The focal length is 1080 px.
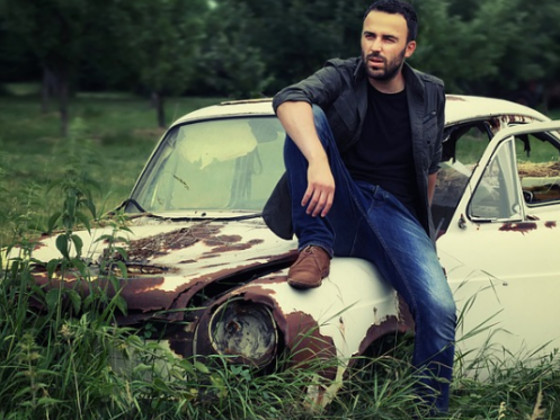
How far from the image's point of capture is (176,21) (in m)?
32.0

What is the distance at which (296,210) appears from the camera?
15.4 feet

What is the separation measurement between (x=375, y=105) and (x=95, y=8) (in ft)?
83.4

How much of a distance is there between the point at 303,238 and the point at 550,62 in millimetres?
37497

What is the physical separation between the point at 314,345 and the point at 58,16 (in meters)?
26.5

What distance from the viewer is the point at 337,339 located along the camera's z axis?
4.31m

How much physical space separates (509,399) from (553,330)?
58 cm

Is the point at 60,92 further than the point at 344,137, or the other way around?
the point at 60,92

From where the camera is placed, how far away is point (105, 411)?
13.4 feet

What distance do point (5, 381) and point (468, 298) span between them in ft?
6.72

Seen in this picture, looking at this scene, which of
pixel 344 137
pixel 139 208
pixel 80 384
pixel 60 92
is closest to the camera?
pixel 80 384

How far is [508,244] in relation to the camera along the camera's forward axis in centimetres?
509

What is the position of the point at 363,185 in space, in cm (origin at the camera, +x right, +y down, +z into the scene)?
(38, -11, 489)

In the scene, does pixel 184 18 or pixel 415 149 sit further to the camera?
pixel 184 18

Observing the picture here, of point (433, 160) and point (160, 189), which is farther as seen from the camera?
point (160, 189)

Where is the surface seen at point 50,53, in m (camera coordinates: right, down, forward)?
(-6.40, -4.37, 30.66)

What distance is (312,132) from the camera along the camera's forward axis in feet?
14.8

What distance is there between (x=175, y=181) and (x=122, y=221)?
5.07 feet

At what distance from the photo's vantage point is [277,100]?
182 inches

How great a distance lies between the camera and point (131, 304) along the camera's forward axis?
4.26 m

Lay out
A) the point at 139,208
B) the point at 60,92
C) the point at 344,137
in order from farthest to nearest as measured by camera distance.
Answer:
the point at 60,92, the point at 139,208, the point at 344,137

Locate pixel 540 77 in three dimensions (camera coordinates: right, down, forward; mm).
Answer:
(9702, -4960, 39922)

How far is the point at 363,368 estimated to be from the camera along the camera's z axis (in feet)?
14.7
